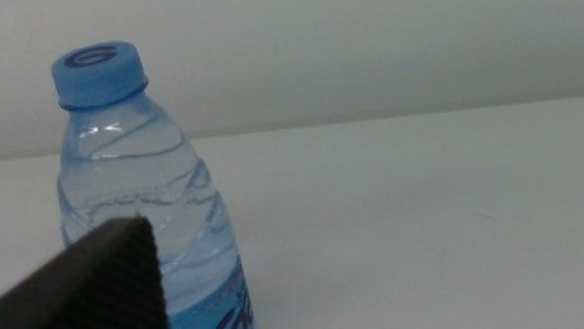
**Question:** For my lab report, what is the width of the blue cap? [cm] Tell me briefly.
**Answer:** Maybe 3.4 cm.

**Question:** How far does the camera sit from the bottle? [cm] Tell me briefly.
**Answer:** Roughly 32.6 cm.

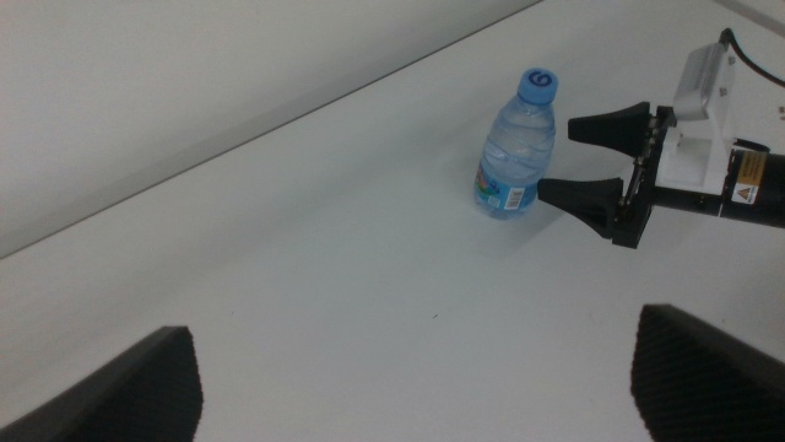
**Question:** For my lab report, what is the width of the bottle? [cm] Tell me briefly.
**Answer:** Maybe 5.8 cm.

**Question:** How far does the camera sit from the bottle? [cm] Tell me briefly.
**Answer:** Roughly 49.7 cm.

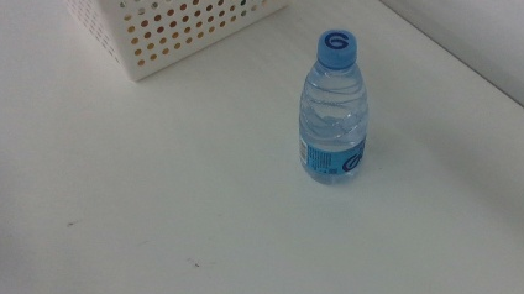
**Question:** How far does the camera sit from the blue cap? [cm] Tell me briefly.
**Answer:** Roughly 45.1 cm.

